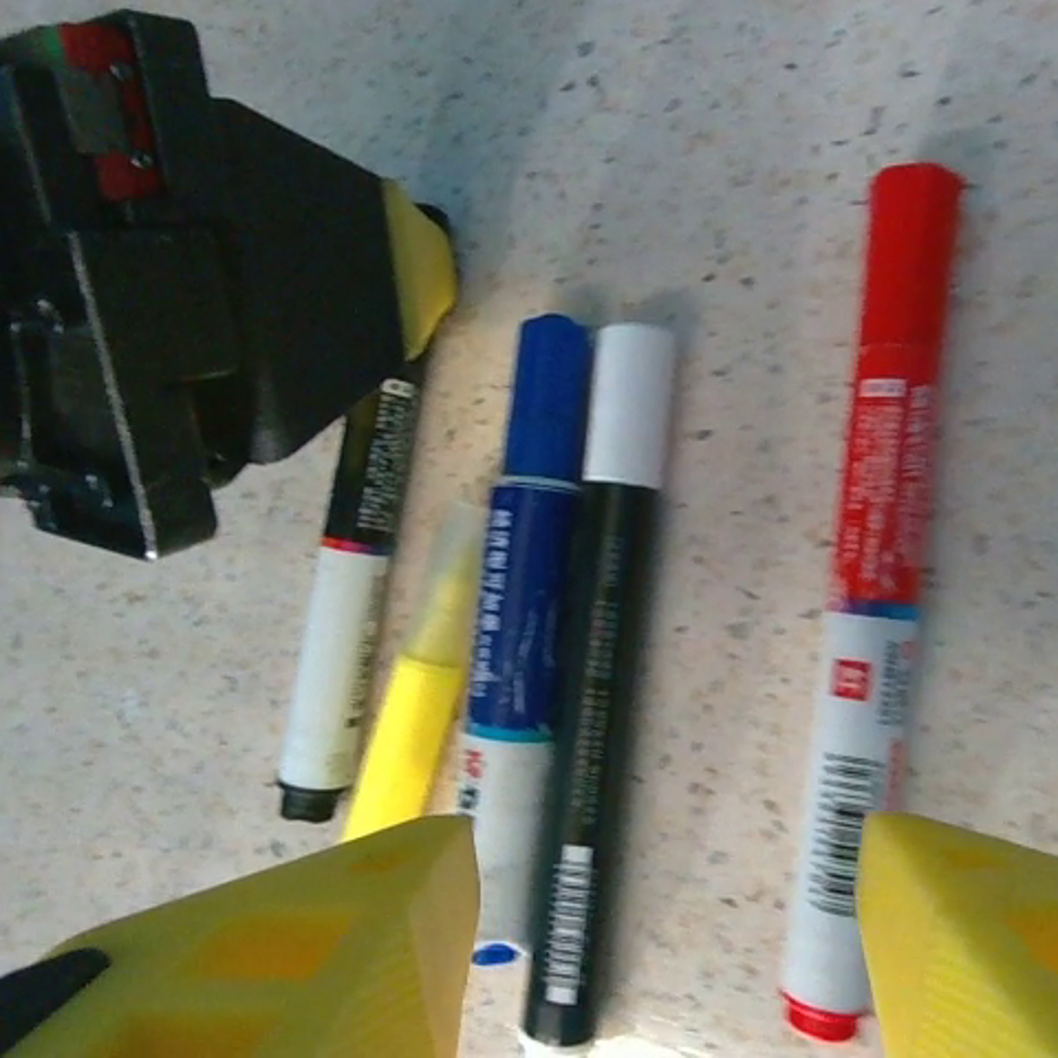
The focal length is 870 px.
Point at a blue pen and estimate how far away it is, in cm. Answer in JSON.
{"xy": [510, 715], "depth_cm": 16.7}
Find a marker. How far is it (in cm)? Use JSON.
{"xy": [882, 516], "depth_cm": 14.0}
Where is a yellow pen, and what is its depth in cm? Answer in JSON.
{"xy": [422, 693], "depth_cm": 18.6}
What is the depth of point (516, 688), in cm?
16.7
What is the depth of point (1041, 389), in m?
0.144
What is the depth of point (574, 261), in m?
0.191
